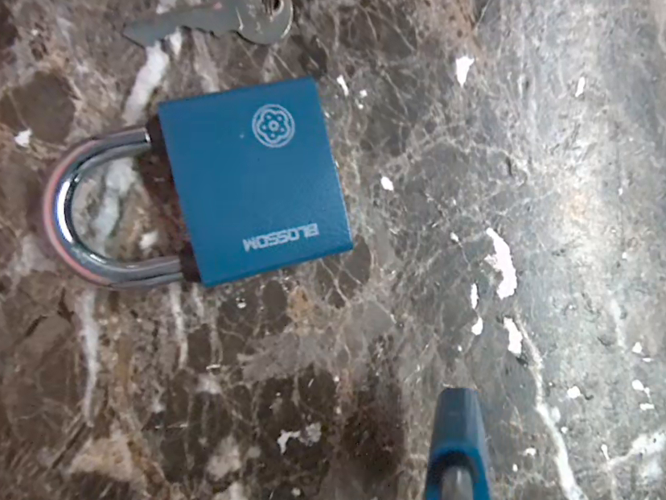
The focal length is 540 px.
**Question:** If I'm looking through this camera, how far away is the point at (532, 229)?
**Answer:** 16.5 centimeters.

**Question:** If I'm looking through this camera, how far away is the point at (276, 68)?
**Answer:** 16.0 centimeters.

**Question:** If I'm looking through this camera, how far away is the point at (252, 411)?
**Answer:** 16.1 centimeters.

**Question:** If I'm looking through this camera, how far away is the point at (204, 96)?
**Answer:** 14.5 centimeters.

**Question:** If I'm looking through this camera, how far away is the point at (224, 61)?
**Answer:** 15.9 centimeters.

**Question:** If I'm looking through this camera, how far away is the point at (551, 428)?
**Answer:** 16.6 centimeters.

